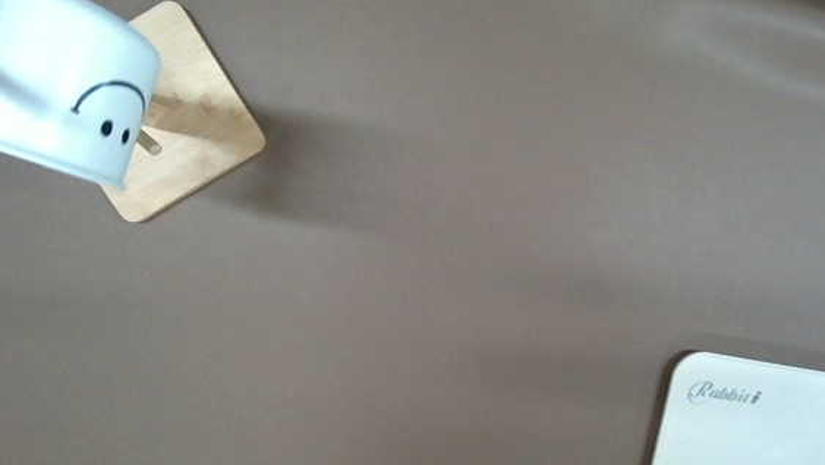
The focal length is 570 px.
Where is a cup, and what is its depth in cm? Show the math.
Position in the image: (79, 74)
Edge pixels: (34, 161), (86, 1)
Apparent size = √((86 - 34)² + (161 - 1)²) = 168 px
Real size ≈ 8.6 cm
Depth = focal length × real size / apparent size = 570 × 8.6 / 168 = 29.2 cm
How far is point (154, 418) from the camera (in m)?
0.594
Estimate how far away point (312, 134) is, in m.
0.577
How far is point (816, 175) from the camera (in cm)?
63.3
